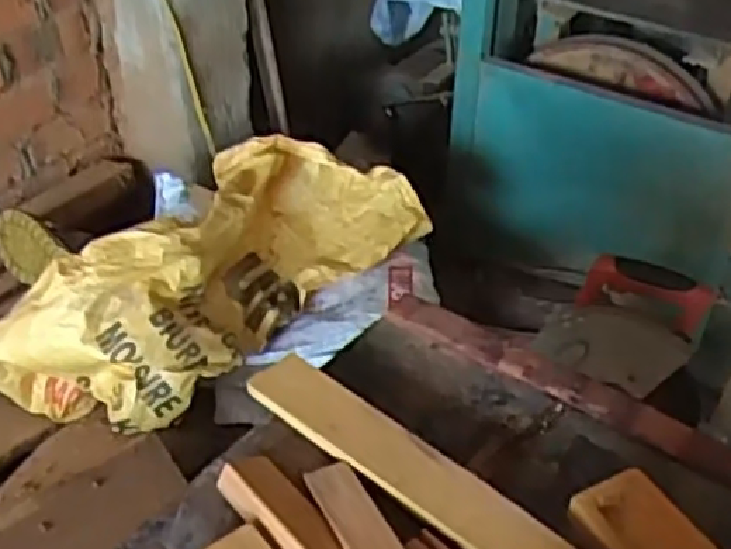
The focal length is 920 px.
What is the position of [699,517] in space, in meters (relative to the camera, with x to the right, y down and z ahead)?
(0.259, 0.188, 0.711)

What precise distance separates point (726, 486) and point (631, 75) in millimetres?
1076

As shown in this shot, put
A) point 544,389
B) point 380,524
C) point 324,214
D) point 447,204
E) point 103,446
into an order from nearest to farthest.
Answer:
1. point 380,524
2. point 544,389
3. point 103,446
4. point 324,214
5. point 447,204

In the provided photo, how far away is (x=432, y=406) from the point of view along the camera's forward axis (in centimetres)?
78.9

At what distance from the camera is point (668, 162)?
63.41 inches

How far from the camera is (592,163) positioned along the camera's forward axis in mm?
1680

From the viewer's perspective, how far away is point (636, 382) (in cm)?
128.4

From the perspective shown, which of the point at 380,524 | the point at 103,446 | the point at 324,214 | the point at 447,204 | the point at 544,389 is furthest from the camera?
the point at 447,204

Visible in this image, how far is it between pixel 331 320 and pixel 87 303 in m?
0.36

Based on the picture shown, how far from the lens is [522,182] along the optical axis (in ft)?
5.79

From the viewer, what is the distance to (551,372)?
0.81 m

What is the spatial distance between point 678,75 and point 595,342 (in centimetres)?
60.8

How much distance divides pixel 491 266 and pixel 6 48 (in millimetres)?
977

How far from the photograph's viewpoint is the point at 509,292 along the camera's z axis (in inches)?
72.93

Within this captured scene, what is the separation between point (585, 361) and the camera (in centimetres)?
129.5

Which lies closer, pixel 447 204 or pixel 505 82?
pixel 505 82

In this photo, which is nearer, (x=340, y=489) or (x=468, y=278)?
(x=340, y=489)

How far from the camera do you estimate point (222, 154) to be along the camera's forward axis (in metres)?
1.59

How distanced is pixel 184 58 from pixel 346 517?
42.88 inches

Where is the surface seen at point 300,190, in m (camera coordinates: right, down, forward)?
(-0.109, -0.140, 1.543)

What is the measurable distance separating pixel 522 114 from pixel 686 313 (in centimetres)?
55.6

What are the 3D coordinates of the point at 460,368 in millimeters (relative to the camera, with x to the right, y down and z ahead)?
(85, 84, 825)

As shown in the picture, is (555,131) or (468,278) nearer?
(555,131)
